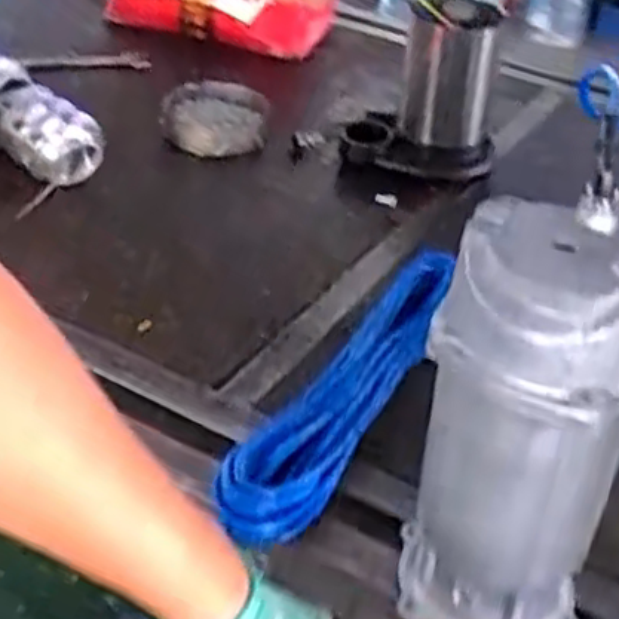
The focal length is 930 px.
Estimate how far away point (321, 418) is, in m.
0.772
